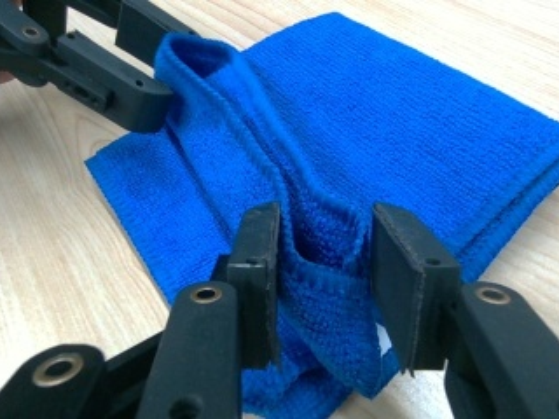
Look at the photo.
The cloth seen at column 413, row 114 sits 14.9 centimeters from the camera.
As for the point at column 303, row 285 and the point at column 248, row 56, the farther away is the point at column 248, row 56.
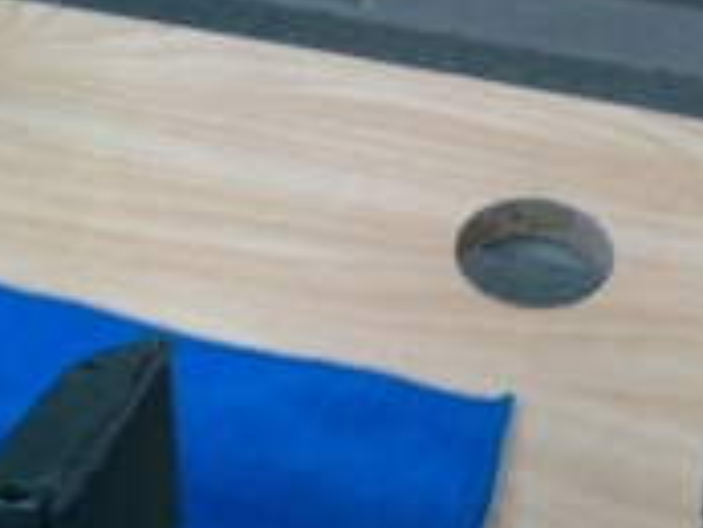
The point at column 676, row 298 sits 26.5 centimeters from the camera.
As for the point at column 574, row 261 and the point at column 107, row 473, the farther away is the point at column 574, row 261.
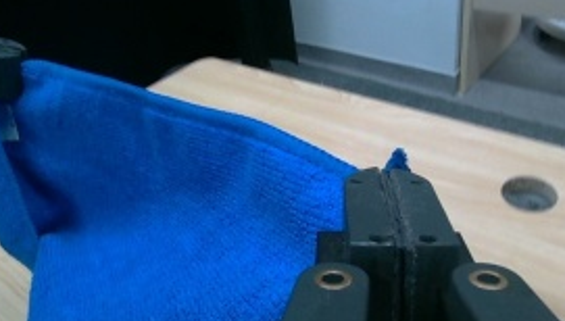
The point at column 357, row 7 sits 176.5 centimeters from the camera.
As for the point at column 222, row 101 and the point at column 71, row 23, the farther away is the point at column 71, row 23.
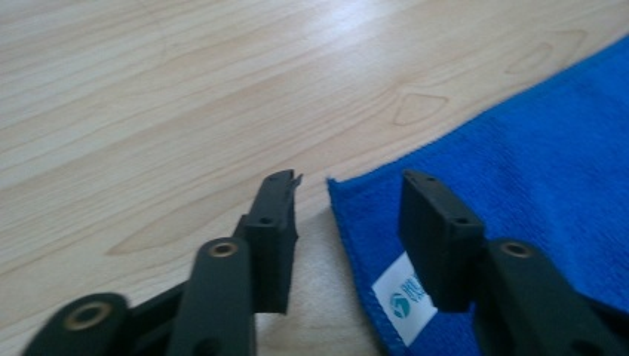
The point at column 245, row 57 sits 16.3 centimeters from the camera.
As for the point at column 422, row 42 and the cloth seen at column 536, row 165, the farther away is the point at column 422, row 42.
